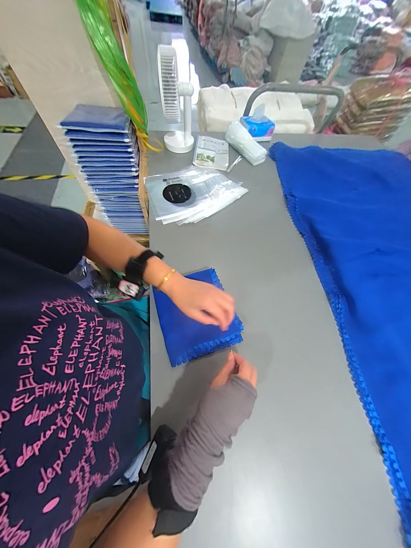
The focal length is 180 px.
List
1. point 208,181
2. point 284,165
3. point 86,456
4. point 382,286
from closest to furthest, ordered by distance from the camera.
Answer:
point 86,456
point 382,286
point 208,181
point 284,165

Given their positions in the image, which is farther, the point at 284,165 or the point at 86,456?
the point at 284,165

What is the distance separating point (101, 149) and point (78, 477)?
2.384ft

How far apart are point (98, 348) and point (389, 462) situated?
557 mm

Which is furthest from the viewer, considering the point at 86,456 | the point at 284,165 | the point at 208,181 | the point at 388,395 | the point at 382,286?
the point at 284,165

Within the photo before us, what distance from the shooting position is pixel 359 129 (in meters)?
1.22

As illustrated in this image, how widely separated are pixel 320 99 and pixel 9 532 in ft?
6.80

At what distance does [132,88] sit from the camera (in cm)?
54.8

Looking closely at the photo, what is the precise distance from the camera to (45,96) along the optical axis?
54.7 centimetres

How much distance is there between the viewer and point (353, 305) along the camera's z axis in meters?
0.47

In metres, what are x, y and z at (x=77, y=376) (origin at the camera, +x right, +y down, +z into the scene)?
(-0.147, 0.117, 0.205)

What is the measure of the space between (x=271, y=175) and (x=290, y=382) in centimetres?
71.4

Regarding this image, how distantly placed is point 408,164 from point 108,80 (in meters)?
1.18

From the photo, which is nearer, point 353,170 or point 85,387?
point 85,387

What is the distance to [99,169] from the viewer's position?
0.61 meters

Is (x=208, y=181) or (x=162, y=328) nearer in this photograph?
(x=162, y=328)

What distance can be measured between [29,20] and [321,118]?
5.251ft

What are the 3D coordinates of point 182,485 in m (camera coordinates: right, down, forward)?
(-0.030, 0.274, 0.231)

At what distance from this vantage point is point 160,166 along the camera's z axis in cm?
74.2

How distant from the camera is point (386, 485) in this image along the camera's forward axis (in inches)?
12.85

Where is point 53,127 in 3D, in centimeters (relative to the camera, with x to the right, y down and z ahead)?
(-51.5, -49.7, 60.7)

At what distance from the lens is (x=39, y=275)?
217mm

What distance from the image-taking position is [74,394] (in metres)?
0.20
